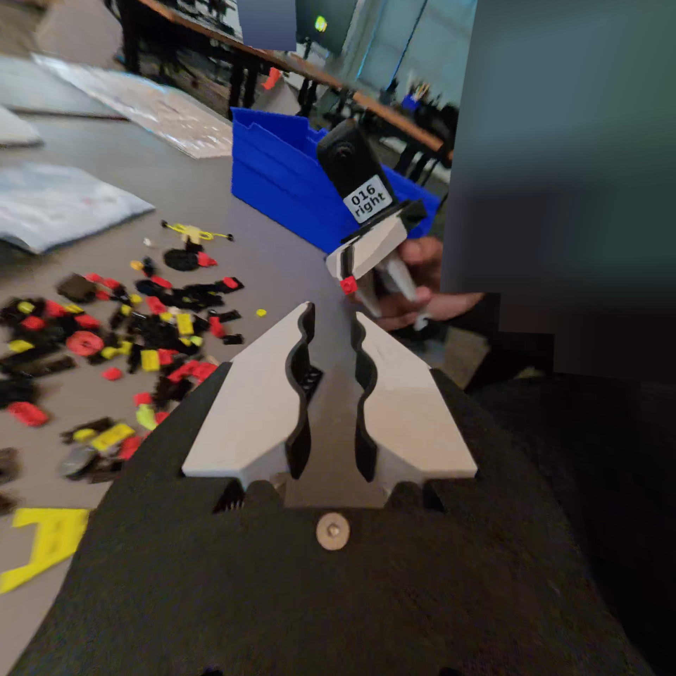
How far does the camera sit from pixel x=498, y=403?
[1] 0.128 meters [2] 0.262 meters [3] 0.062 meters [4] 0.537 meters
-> 2
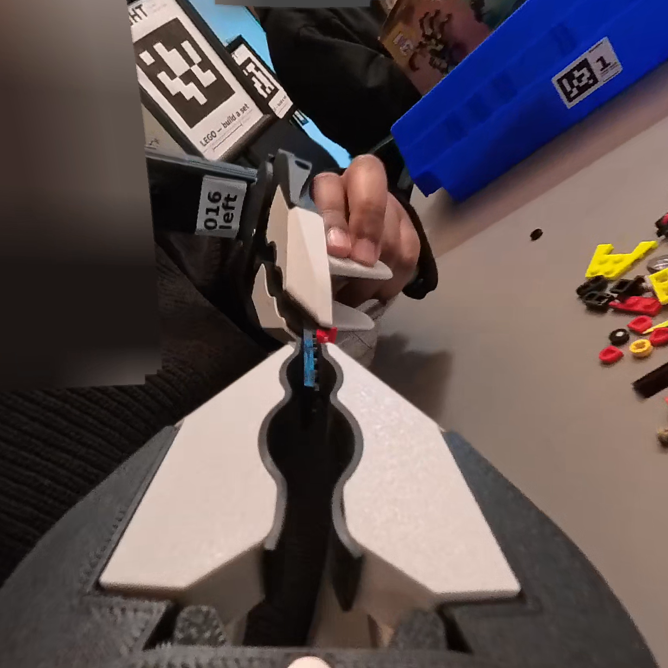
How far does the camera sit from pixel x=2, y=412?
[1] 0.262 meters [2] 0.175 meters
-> 2
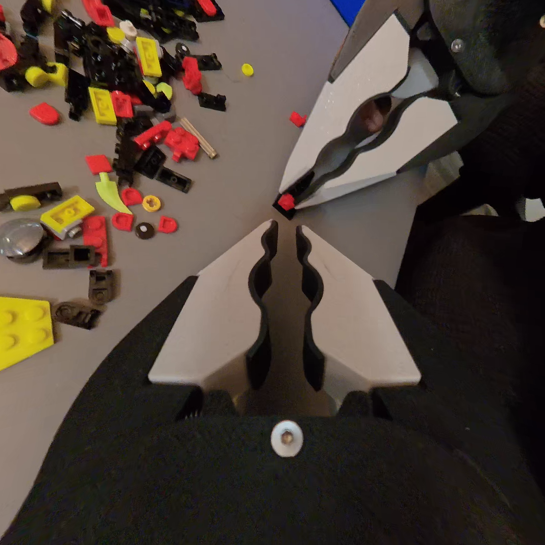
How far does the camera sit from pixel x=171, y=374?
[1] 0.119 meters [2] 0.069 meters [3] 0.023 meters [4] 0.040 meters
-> 2
